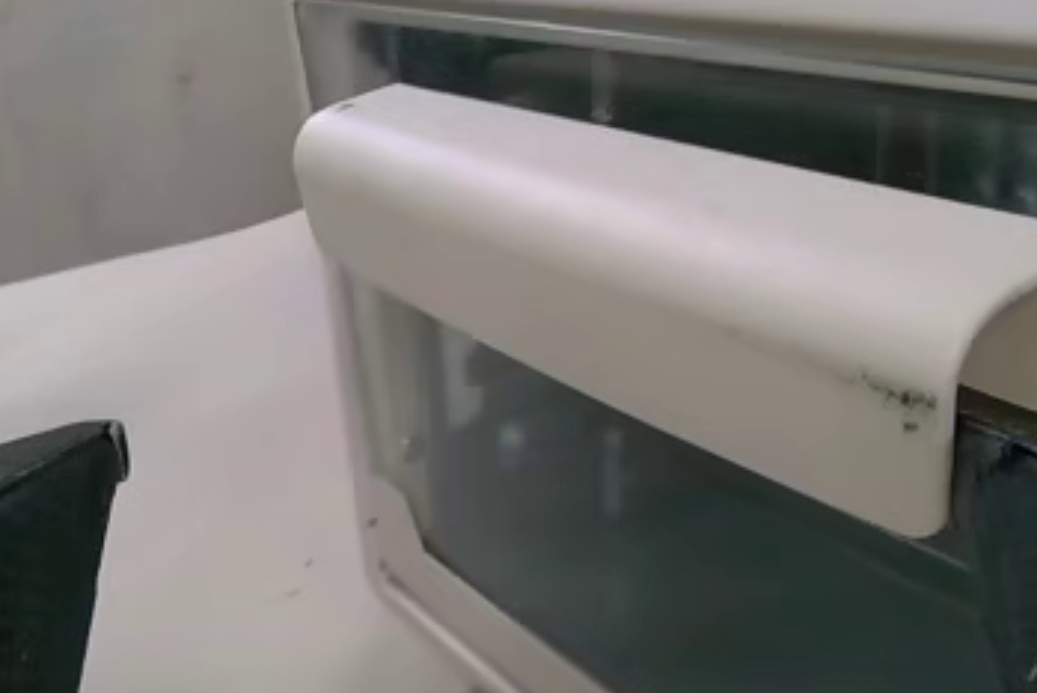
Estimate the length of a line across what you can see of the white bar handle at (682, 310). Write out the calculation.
Physical span ≈ 3.5 cm
Endpoints: (658, 427), (716, 153)
Apparent span = √((716 − 658)² + (427 − 153)²) = 280 px
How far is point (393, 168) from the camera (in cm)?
17.3
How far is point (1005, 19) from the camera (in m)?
0.12
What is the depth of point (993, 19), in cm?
12.3
